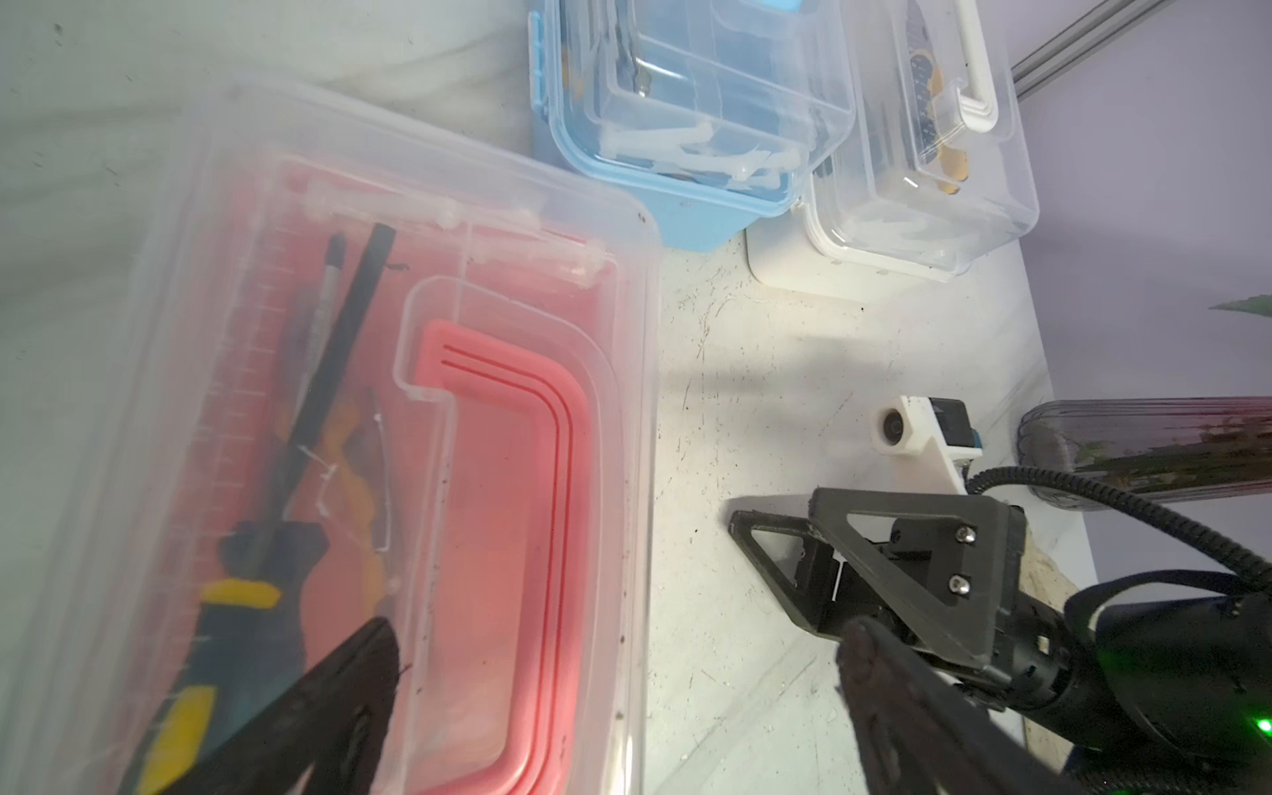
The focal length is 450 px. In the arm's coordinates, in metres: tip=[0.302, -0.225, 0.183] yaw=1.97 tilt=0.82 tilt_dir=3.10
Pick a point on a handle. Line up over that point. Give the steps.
Handle: at (978, 101)
Spot straight below the gripper: (502, 569)
Gap right in the image ~ 0.276 m
Gap up in the image ~ 0.280 m
Image right, in the arm's axes = (cos(yaw), sin(yaw)) = (cos(1.97), sin(1.97)) = (-0.389, 0.921)
Image up, in the arm's axes = (-sin(yaw), cos(yaw)) = (-0.921, -0.389)
Move = gap right * image right + gap up * image up = 0.276 * (-0.389, 0.921) + 0.280 * (-0.921, -0.389) = (-0.365, 0.145) m
Target = tip + move = (0.302, -0.225) + (-0.365, 0.145) = (-0.063, -0.080) m
Length of the move = sqrt((-0.365)**2 + 0.145**2) = 0.393 m
Lined up to begin with (within 0.02 m)? 0.393 >= 0.02, so no
